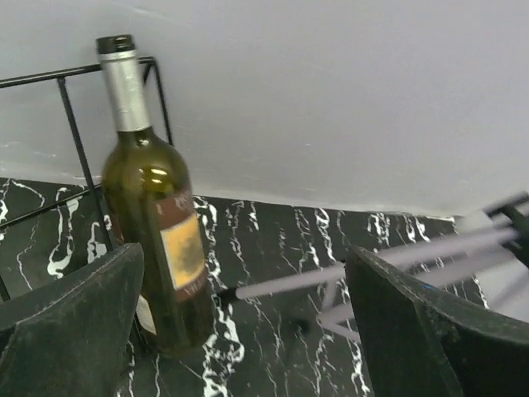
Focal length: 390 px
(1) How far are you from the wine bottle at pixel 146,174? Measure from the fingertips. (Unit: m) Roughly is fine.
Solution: 0.18 meters
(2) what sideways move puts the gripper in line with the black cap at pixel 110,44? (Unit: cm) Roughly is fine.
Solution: 10 centimeters left
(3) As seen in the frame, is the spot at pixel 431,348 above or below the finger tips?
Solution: below
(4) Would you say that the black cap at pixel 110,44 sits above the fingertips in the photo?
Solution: yes
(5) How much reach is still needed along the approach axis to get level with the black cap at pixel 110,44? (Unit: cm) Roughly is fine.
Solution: 18 centimeters
